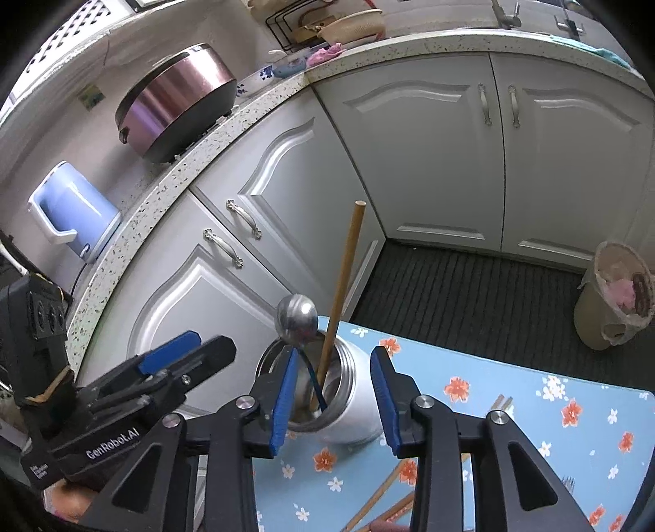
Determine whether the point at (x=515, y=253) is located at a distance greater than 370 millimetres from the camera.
Yep.

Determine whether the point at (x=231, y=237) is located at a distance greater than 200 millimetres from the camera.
Yep.

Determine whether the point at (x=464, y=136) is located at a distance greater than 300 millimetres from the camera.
Yep.

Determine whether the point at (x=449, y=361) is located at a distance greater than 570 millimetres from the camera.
Nope.

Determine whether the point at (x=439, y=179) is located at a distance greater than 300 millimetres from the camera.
Yep.

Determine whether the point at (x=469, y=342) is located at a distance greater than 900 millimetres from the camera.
Nope.

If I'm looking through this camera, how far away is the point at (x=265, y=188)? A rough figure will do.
493 millimetres.

